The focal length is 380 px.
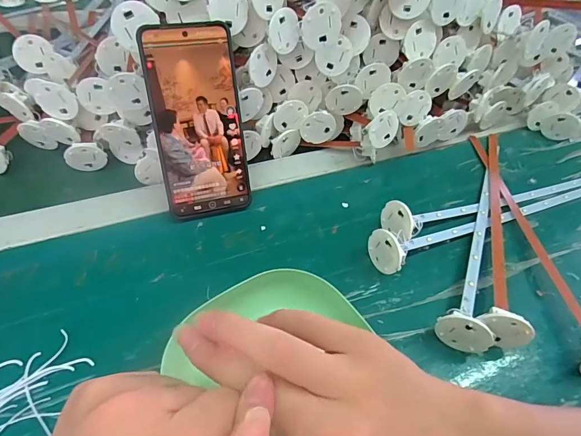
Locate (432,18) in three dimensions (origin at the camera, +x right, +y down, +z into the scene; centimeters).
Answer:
(13.8, -19.5, 38.1)

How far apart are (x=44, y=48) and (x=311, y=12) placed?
283 millimetres

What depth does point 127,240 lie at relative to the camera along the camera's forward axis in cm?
32.9

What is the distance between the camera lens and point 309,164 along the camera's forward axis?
42.9 cm

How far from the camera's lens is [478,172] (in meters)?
0.45

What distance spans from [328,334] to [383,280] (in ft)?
0.52

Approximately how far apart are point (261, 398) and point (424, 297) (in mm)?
216

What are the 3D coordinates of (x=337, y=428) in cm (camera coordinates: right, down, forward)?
(1.9, 8.9, 16.2)

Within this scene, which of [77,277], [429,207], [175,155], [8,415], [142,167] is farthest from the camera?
[429,207]

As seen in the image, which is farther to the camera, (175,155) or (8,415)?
(175,155)

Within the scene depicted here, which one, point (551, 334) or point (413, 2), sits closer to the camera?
point (551, 334)

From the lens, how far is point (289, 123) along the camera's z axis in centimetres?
41.1

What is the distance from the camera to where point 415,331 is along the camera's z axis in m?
0.32

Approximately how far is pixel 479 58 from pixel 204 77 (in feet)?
1.01

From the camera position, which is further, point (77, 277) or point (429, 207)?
point (429, 207)

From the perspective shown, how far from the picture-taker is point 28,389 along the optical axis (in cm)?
24.2

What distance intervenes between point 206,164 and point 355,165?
176mm

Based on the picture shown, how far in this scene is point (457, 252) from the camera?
0.37m

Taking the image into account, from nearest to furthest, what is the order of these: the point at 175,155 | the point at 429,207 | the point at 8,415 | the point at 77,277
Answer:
the point at 8,415 < the point at 77,277 < the point at 175,155 < the point at 429,207

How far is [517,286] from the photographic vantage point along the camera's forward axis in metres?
0.38

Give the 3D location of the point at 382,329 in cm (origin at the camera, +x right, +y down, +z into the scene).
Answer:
(7.3, 9.0, 31.1)

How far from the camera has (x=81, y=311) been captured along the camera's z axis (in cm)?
28.1

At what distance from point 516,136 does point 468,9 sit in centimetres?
18.5
